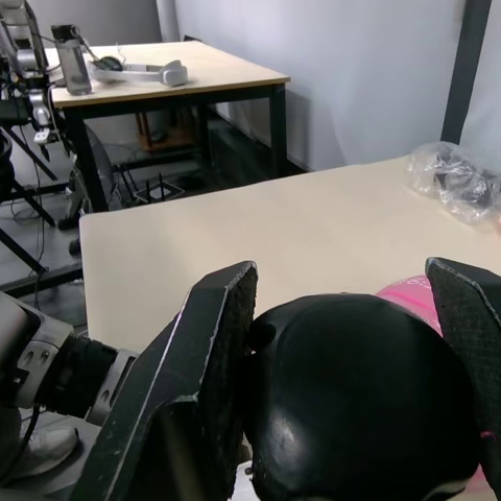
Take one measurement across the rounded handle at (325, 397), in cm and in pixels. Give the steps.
Physical size ≈ 4.2 cm
Edges: (244, 397), (473, 397)
Size in the image = 473 - 244 = 229 px
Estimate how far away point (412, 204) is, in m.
0.787
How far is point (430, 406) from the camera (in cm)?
6.9
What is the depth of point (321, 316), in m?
0.079
